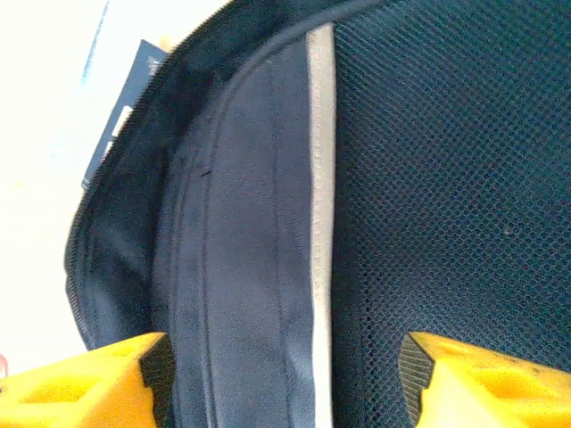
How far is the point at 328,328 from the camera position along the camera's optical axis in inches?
4.56

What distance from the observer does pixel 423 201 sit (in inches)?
4.47

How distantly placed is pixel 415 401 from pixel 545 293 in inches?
2.00

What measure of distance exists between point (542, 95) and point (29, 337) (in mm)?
399

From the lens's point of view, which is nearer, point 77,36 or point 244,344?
point 244,344

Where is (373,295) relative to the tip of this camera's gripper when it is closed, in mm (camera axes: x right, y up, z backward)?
(29, 9, -25)

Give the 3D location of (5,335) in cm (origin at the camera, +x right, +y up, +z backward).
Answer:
(-26.4, -11.1, -32.7)

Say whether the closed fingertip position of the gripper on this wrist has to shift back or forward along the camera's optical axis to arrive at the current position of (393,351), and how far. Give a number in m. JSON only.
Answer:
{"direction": "forward", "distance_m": 0.021}

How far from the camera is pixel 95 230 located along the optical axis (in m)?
0.15

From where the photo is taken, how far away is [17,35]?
1.110 ft

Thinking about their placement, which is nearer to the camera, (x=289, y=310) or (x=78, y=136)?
(x=289, y=310)

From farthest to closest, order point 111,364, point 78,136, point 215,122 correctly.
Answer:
point 78,136
point 215,122
point 111,364

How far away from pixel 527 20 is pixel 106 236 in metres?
0.17

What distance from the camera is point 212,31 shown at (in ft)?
0.49

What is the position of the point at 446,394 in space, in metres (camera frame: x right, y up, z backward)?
(0.031, -0.034, -0.068)

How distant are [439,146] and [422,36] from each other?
38 millimetres

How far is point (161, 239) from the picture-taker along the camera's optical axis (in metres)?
0.17

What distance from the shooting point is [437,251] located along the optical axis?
11.1cm

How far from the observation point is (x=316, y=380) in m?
0.12

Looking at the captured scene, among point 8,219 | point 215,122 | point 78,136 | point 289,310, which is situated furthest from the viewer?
point 8,219

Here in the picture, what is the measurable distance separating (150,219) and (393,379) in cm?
12.6

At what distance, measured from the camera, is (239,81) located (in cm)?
14.3

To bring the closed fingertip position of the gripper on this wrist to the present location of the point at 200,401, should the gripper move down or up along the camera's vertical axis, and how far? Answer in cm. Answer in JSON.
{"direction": "down", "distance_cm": 4.3}

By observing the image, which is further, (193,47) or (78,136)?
(78,136)

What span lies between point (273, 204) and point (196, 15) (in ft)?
0.64

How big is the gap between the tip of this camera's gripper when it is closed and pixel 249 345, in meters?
0.04

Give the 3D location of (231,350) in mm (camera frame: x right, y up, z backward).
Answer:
(-21, -51, -135)
